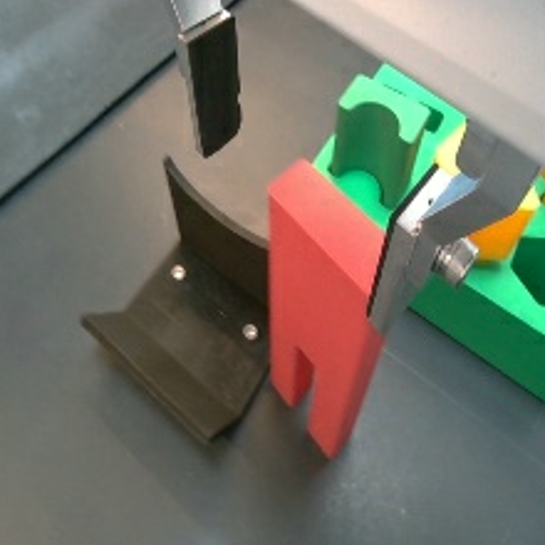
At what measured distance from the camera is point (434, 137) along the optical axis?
34.3 centimetres

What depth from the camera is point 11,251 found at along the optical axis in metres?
0.351

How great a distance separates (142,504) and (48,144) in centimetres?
29.7

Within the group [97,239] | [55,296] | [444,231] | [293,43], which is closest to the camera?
[444,231]

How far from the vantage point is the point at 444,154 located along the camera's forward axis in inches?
10.16

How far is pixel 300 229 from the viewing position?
165 millimetres

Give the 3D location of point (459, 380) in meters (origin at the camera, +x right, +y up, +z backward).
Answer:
(0.144, -0.062, -0.293)

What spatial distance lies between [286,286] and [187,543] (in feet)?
0.480

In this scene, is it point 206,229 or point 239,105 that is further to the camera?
point 206,229

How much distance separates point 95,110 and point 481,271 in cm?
40.1

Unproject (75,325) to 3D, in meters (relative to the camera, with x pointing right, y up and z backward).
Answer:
(-0.162, -0.033, -0.316)

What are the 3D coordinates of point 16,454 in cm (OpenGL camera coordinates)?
(-18.1, -9.7, -27.0)

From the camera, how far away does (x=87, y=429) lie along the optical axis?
0.909 feet

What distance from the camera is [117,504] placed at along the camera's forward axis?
254 mm

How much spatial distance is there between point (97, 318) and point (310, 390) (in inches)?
6.40

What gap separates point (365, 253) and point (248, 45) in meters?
0.410

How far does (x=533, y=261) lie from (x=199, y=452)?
282 millimetres

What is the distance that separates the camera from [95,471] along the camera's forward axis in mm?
264

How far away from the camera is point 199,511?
252 millimetres

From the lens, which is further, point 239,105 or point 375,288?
point 239,105

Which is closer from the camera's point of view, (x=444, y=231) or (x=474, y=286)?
(x=444, y=231)

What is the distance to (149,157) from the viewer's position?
0.407 metres

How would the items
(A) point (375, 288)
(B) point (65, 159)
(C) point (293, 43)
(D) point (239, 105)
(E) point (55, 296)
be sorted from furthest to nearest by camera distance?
(C) point (293, 43)
(B) point (65, 159)
(E) point (55, 296)
(D) point (239, 105)
(A) point (375, 288)
